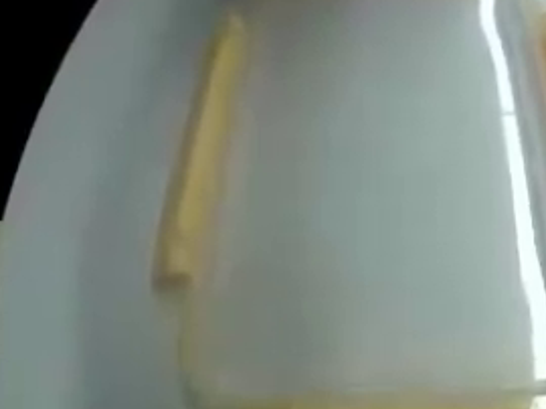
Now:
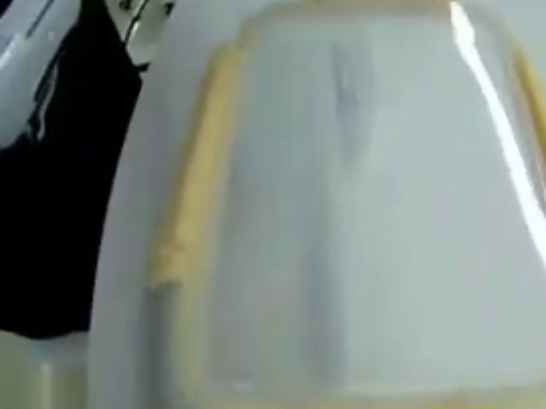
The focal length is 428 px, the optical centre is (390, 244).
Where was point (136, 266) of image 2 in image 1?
[108, 59]
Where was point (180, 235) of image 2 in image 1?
moved
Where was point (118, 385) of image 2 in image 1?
[31, 247]
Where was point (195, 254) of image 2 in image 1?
moved
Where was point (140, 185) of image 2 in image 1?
out of view
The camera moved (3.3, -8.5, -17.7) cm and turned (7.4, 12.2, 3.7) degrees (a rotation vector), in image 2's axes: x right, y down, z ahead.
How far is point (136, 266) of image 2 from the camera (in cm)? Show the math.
Match in image 1: (108, 59)
Lens distortion: too large to triangulate
Estimated depth ~ 32.6 cm
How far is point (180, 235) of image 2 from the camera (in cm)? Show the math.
Match in image 1: it moved, so can't triangulate
Estimated depth ~ 13.8 cm
